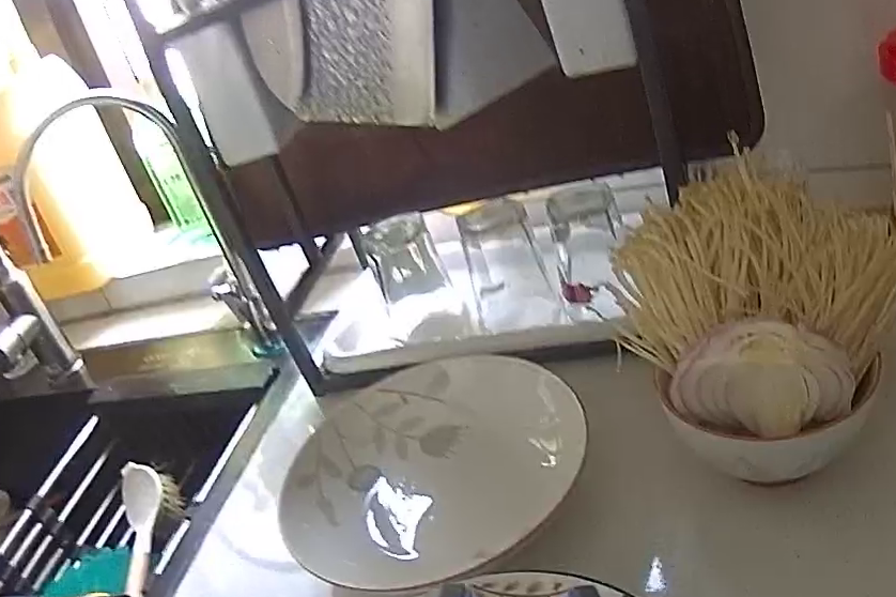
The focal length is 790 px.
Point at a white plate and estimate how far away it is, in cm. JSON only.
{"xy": [425, 474], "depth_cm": 48.0}
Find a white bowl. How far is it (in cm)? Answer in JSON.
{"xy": [740, 455], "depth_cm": 35.6}
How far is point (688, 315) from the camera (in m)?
0.387
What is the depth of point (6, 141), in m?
0.671
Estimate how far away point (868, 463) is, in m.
0.395
